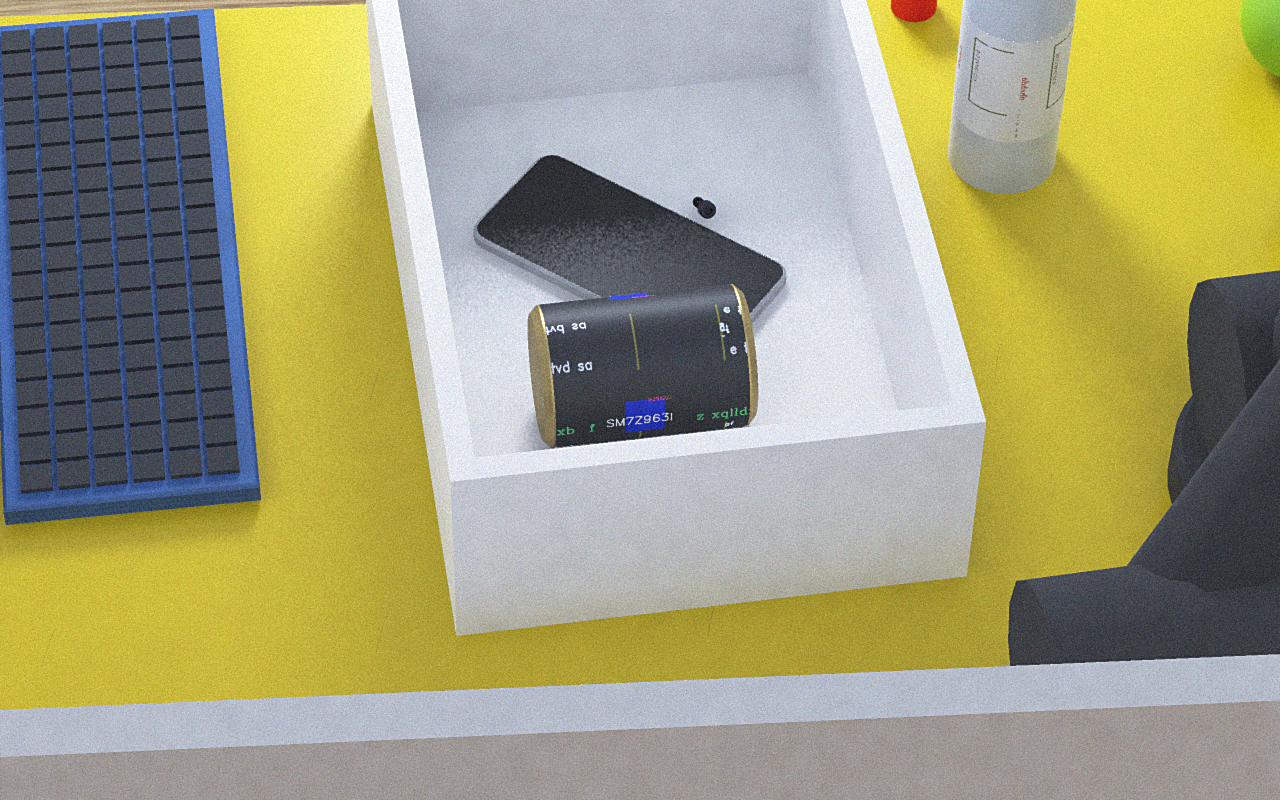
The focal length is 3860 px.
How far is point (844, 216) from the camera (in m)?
2.110
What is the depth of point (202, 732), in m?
1.328
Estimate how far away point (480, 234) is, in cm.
208.6
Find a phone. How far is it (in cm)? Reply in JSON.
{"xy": [615, 239], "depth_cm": 208.5}
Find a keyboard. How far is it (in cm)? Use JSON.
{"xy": [119, 272], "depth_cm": 205.6}
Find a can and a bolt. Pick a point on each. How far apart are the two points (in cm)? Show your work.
Can: pixel (642, 365), depth ≈ 195.0 cm
Bolt: pixel (704, 207), depth ≈ 209.0 cm
Difference in the image plane ≈ 9.3 cm
Depth difference = 209.0 − 195.0 = 14.0 cm
Straight-line distance = √(difference in the image plane² + depth difference²) = √(9.3² + 14.0²) = 16.8 cm
